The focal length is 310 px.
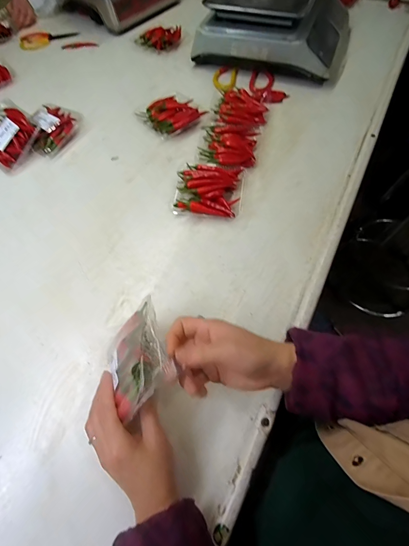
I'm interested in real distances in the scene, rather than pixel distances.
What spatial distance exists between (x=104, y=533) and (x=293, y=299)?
364 millimetres

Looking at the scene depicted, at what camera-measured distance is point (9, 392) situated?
0.399 meters

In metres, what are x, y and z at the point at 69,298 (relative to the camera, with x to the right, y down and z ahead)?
(-0.212, 0.038, 0.466)

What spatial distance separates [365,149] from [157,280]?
0.485m

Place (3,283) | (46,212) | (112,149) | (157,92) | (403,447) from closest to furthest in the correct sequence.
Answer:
(403,447)
(3,283)
(46,212)
(112,149)
(157,92)

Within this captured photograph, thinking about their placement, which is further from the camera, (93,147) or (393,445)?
(93,147)

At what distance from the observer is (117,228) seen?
1.732ft

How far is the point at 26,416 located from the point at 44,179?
1.438ft

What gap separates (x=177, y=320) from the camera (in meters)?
0.342

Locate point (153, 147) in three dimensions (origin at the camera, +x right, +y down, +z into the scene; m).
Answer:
(-0.109, -0.264, 0.619)

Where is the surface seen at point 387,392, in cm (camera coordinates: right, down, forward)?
(17.0, 11.0, 31.3)

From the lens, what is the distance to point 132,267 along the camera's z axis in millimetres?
494

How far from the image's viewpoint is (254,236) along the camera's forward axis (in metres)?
0.523

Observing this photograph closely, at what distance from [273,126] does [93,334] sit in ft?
1.824

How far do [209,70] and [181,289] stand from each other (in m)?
0.626

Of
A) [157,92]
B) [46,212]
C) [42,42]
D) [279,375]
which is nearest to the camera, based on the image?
[279,375]

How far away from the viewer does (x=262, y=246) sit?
1.693 ft

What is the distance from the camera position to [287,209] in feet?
1.828

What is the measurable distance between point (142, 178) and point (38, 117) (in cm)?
28.1

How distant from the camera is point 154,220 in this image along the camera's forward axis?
0.530 metres

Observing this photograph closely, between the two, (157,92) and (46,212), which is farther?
(157,92)

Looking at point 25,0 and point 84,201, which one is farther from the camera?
point 25,0

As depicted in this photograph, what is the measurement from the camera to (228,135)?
1.998ft
